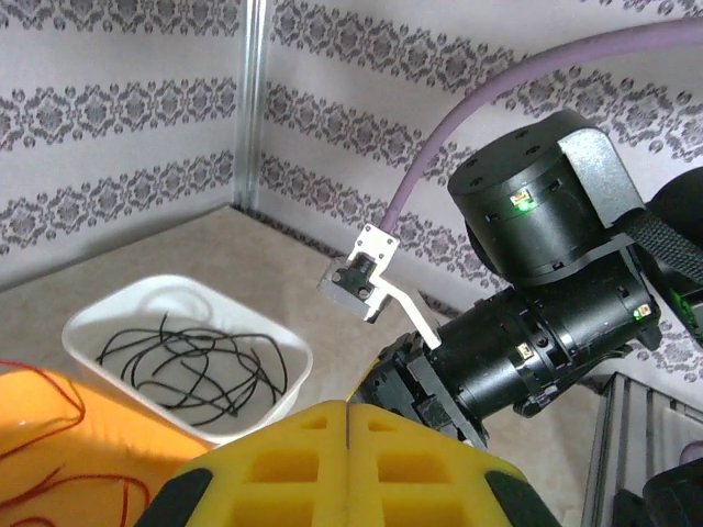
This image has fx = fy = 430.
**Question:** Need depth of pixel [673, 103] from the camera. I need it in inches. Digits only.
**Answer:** 19

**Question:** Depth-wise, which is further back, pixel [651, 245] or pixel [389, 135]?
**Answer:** pixel [389, 135]

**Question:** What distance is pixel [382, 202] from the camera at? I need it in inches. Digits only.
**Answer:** 29

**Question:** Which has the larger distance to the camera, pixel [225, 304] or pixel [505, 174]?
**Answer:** pixel [225, 304]

